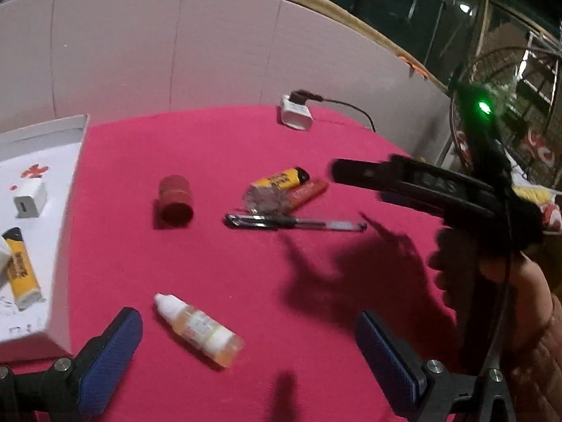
<question>To slide the small dropper bottle at (199, 328) toward the red lighter at (307, 193), which way should I push it, left or right, from the camera's view?</question>
<answer>right</answer>
<question>With columns numbered from the right edge, is the column shift that would bring the white charger to the centre negative or positive?</question>
<answer>negative</answer>
<question>If the column index for the red cap at (175, 200) were accidentally copied from the yellow lighter at (281, 178), would it be too small or too large, with columns numbered left to right?</question>
<answer>too large</answer>
<question>Would a rightward swipe starting at the white charger, as seen by the camera, head toward the red lighter at (307, 193)?</question>
<answer>yes</answer>
<question>Does the red lighter at (307, 193) fail to be farther from the lens than the white charger?</question>
<answer>no</answer>
